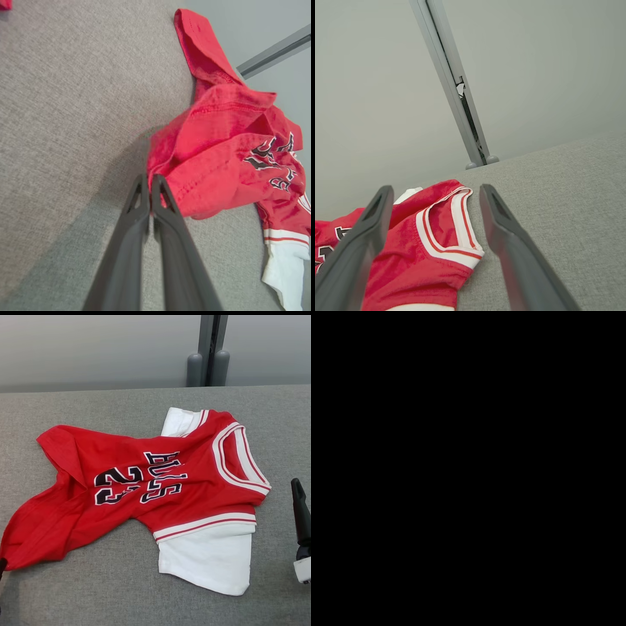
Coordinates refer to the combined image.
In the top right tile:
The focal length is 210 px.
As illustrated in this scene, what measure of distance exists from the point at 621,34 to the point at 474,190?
1.727 ft

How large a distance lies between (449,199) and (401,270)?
0.379 ft

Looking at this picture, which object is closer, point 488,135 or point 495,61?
point 495,61

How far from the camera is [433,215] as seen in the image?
288 mm

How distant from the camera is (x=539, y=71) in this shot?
1.912 ft

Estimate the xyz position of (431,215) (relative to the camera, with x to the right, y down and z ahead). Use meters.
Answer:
(-0.053, 0.083, 0.287)

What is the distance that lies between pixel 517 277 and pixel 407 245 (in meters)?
0.20

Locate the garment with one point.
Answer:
[417,241]

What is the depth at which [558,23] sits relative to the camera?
53.4 centimetres

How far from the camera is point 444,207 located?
0.29 meters

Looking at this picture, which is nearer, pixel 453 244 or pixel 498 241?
pixel 498 241

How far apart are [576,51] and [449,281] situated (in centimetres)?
59.2

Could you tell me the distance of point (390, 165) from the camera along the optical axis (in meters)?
0.70

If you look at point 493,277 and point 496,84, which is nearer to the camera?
point 493,277

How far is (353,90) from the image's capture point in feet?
1.92

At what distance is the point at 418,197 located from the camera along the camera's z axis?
0.31 metres

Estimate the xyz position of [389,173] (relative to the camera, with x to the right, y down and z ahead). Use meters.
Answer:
(-0.285, 0.063, 0.715)

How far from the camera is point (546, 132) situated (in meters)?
0.66
